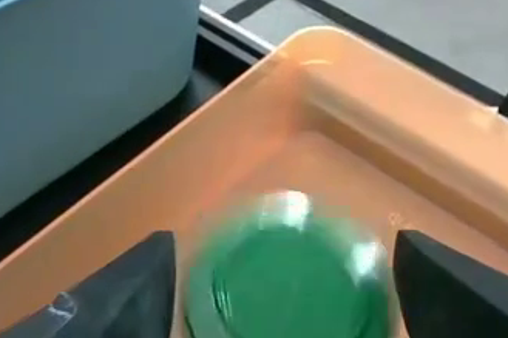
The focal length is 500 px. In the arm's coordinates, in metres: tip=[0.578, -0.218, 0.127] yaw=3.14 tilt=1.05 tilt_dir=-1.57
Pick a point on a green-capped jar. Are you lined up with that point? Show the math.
Green-capped jar: at (289, 294)
Where the gripper would land if it went straight down: (296, 257)
Error right in the image ≈ -0.003 m
Error up in the image ≈ -0.011 m
Image right, in the arm's axes = (cos(yaw), sin(yaw)) = (cos(3.14), sin(3.14)) = (-1.000, 0.002)
Image up, in the arm's axes = (-sin(yaw), cos(yaw)) = (-0.002, -1.000)
Move = error right · image right + error up · image up = -0.003 · (-1.000, 0.002) + (-0.011) · (-0.002, -1.000) = (0.003, 0.011) m
Goal = tip + move = (0.578, -0.218) + (0.003, 0.011) = (0.581, -0.207) m
Distance to move = √(0.003² + 0.011²) = 0.011 m
Lined up (within 0.02 m)? 0.011 < 0.02, so yes
